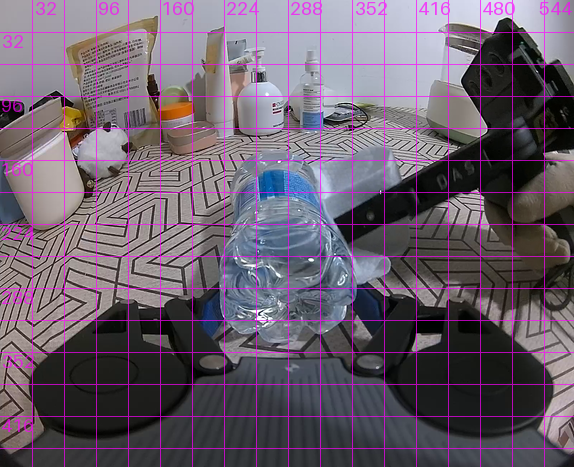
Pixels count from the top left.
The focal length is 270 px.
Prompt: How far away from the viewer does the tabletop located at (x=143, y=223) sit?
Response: Its depth is about 23.3 cm.

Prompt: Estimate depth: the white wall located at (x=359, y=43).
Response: Roughly 50.7 cm.

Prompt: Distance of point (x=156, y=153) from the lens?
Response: That's 37.2 cm.

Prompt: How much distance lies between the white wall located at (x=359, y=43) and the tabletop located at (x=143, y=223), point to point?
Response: Around 58.8 cm.

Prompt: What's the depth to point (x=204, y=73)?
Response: Point (x=204, y=73) sits about 47.3 cm away.

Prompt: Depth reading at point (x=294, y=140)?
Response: Roughly 39.4 cm from the viewpoint.

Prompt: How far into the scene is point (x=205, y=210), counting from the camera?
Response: The depth is 24.8 cm.

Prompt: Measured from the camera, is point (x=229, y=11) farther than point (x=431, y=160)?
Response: Yes.

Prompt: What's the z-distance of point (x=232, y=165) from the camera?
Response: I'd say 32.4 cm.

